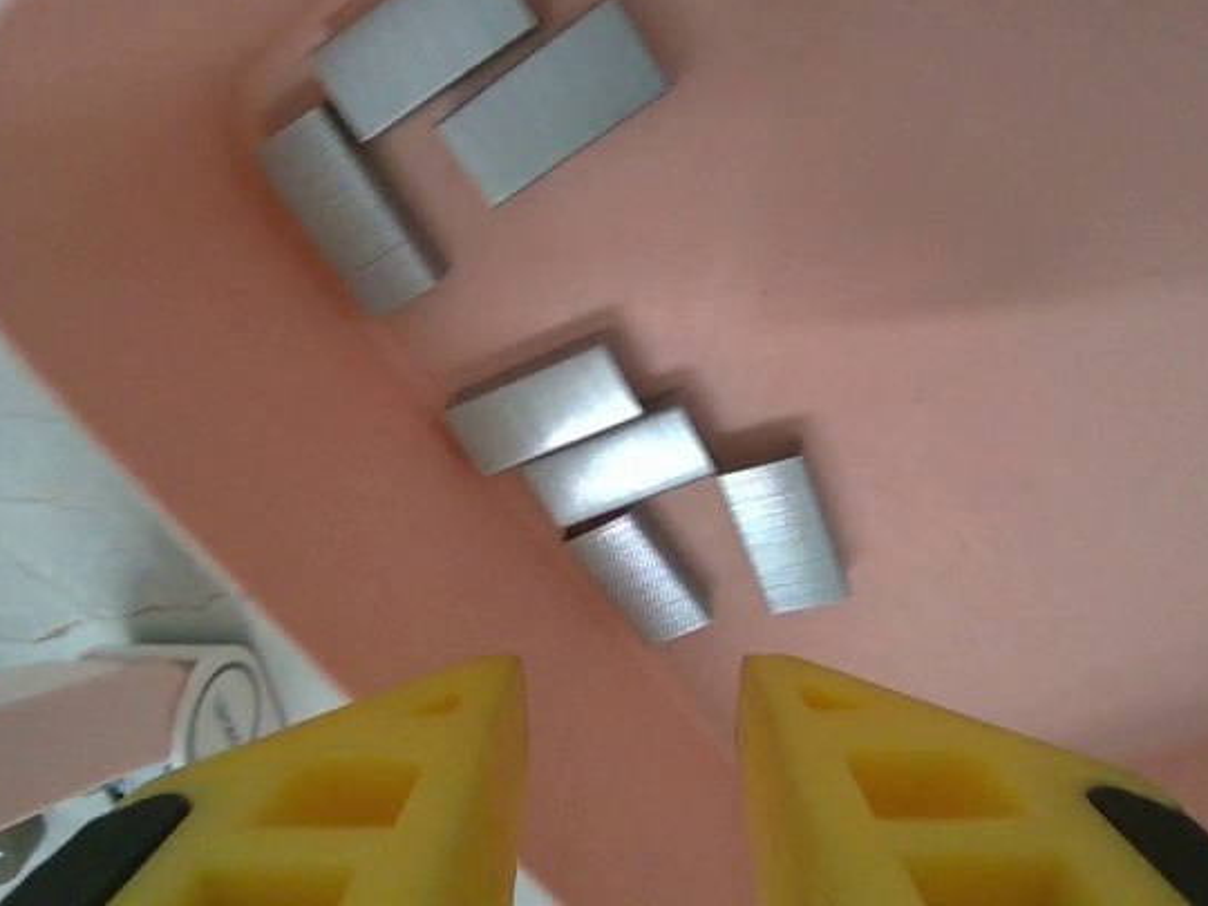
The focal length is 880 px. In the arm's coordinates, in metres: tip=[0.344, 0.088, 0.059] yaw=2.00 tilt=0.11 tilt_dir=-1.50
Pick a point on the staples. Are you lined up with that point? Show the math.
Staples: pixel (620, 464)
Going straight down, the gripper lands at: (654, 489)
Offset right in the image ≈ -0.005 m
Offset up in the image ≈ 0.004 m
Image right, in the arm's axes = (cos(yaw), sin(yaw)) = (cos(2.00), sin(2.00)) = (-0.416, 0.909)
Image up, in the arm's axes = (-sin(yaw), cos(yaw)) = (-0.909, -0.416)
Move = offset right × image right + offset up × image up = -0.005 × (-0.416, 0.909) + 0.004 × (-0.909, -0.416) = (-0.002, -0.006) m
Target = tip + move = (0.344, 0.088) + (-0.002, -0.006) = (0.342, 0.082) m
Distance to move = √((-0.002)² + (-0.006)²) = 0.006 m
Lined up (within 0.02 m)? 0.006 < 0.02, so yes
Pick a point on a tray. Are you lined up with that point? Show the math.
Tray: pixel (983, 168)
Going straight down, the gripper lands at: (654, 489)
Offset right in the image ≈ 0.041 m
Offset up in the image ≈ 0.048 m
Image right, in the arm's axes = (cos(yaw), sin(yaw)) = (cos(2.00), sin(2.00)) = (-0.416, 0.909)
Image up, in the arm's axes = (-sin(yaw), cos(yaw)) = (-0.909, -0.416)
Move = offset right × image right + offset up × image up = 0.041 × (-0.416, 0.909) + 0.048 × (-0.909, -0.416) = (-0.061, 0.017) m
Target = tip + move = (0.344, 0.088) + (-0.061, 0.017) = (0.283, 0.105) m
Distance to move = √((-0.061)² + 0.017²) = 0.063 m
Lined up (within 0.02 m)? 0.063 ≥ 0.02, so no
